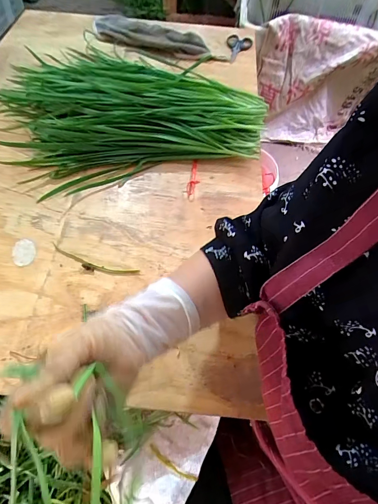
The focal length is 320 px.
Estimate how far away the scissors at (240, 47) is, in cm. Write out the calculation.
Opposite edges: (232, 34), (232, 62)
Actual size across the line of sight ≈ 7.0 cm
Size in the image = 62 - 34 = 28 px
Distance from the camera = focal length × actual size / size in the image = 320 × 7.0 / 28 = 80.0 cm
